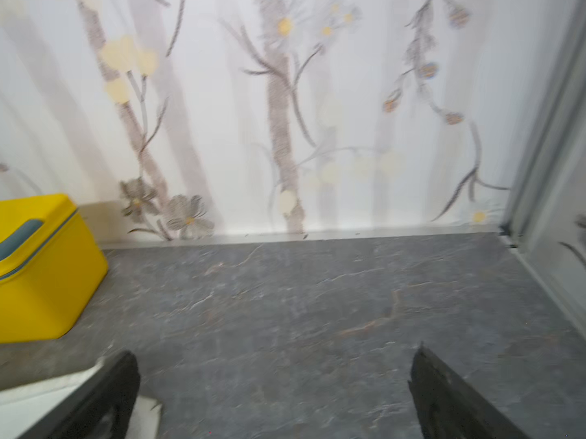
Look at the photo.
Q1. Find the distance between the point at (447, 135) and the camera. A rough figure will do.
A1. 18 in

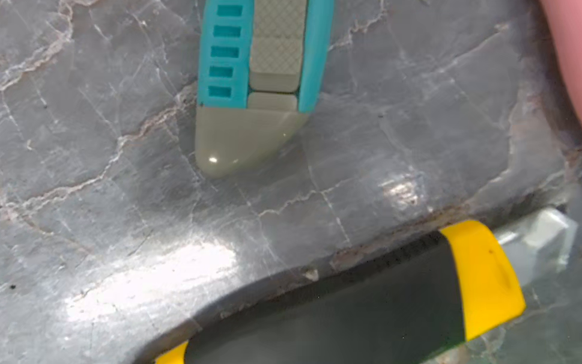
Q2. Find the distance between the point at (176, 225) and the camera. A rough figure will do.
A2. 5 in

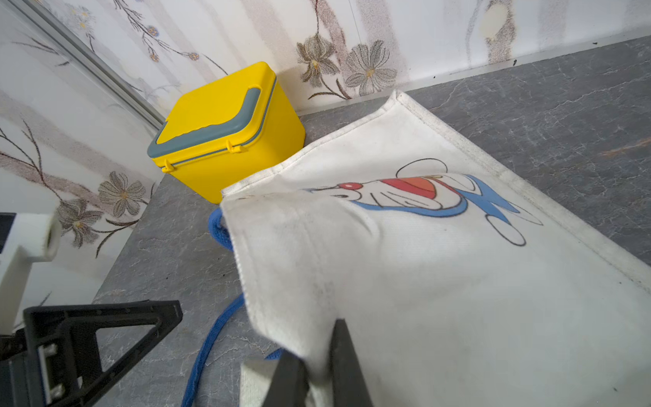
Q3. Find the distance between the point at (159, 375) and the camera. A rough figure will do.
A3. 15 in

